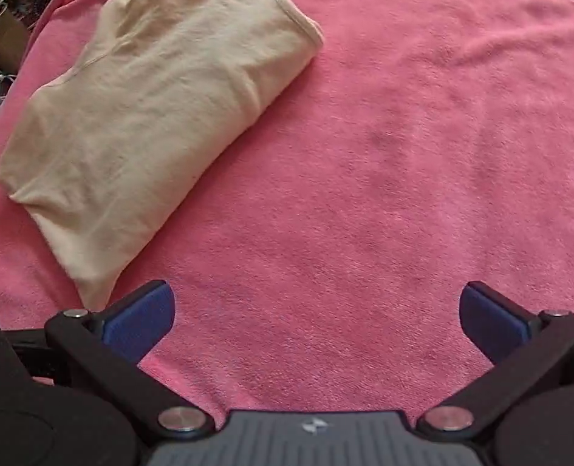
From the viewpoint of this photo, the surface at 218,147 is 0.315 metres away.
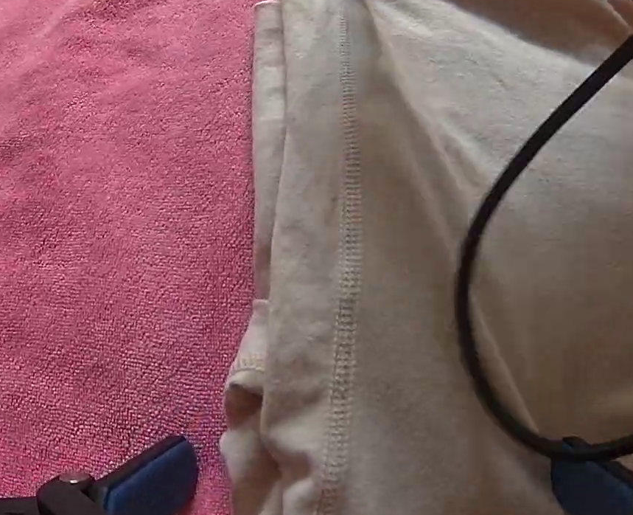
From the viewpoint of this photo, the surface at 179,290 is 0.180 metres away.
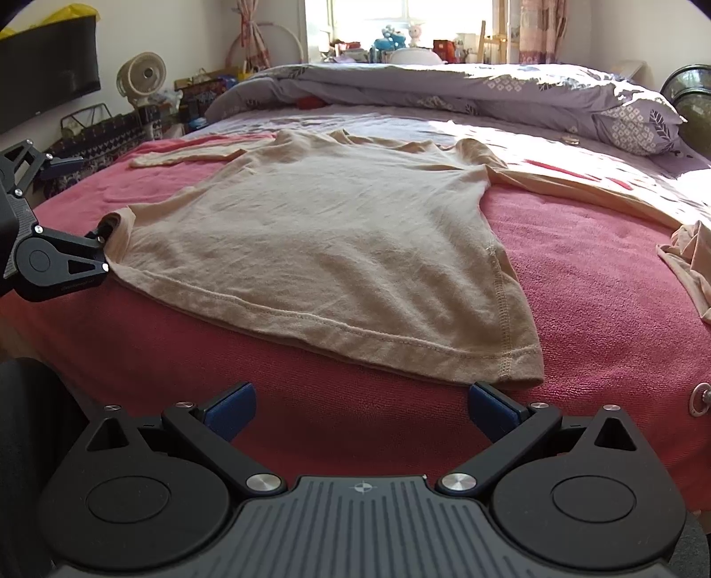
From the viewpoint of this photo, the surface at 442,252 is 0.210 metres away.
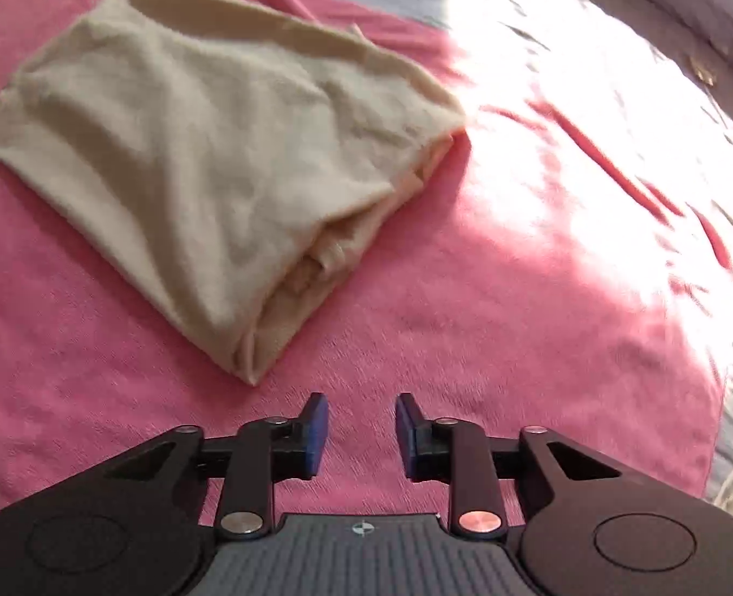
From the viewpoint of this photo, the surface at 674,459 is 0.230 metres away.
